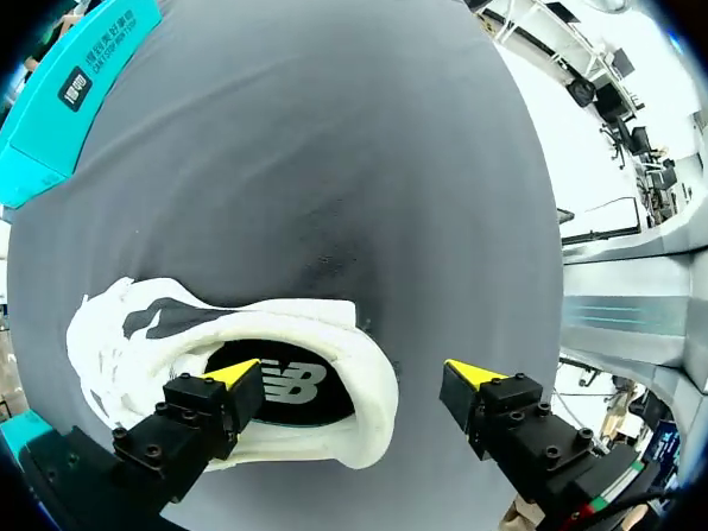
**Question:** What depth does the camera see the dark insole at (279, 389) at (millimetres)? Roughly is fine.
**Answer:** Approx. 142 mm.

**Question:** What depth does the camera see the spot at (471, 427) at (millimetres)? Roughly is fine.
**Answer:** Approx. 71 mm.

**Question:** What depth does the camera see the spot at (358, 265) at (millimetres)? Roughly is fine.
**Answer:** Approx. 201 mm.

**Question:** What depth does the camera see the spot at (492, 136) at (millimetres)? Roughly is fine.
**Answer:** Approx. 244 mm.

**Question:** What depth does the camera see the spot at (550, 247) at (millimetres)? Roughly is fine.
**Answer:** Approx. 248 mm.

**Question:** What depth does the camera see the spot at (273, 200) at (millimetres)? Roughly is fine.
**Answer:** Approx. 193 mm.

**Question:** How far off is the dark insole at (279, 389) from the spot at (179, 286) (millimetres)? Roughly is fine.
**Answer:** Approx. 114 mm.

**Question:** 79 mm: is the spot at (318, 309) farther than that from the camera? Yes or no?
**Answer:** Yes.

